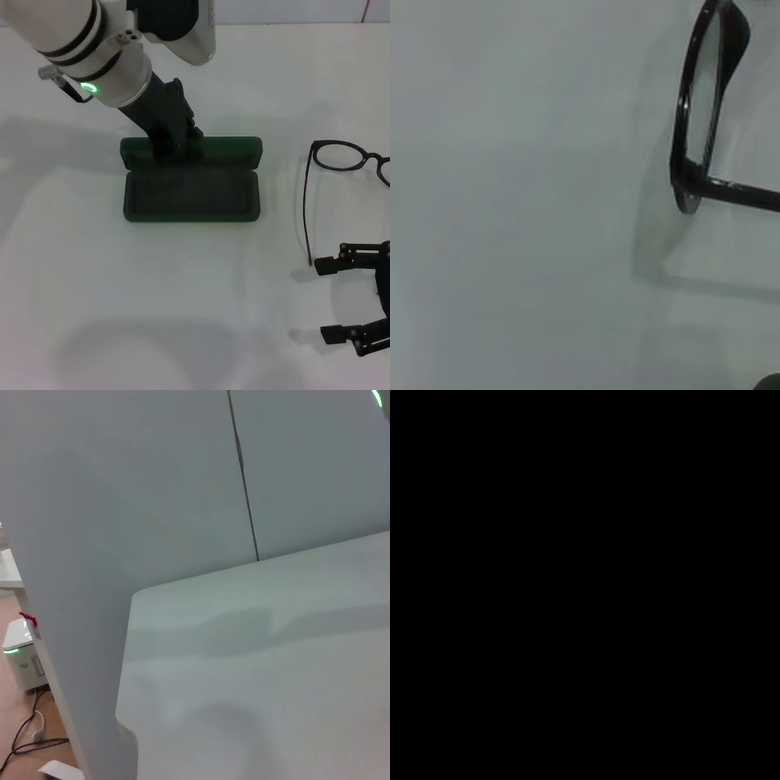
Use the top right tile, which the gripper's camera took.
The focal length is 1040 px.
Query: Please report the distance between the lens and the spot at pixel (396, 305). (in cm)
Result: 31.5 centimeters
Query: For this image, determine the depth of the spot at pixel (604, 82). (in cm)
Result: 34.0 centimeters
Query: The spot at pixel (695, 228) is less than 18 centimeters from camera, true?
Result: No
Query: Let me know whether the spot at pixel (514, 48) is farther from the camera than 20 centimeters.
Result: Yes
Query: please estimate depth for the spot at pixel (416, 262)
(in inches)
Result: 12.7 inches
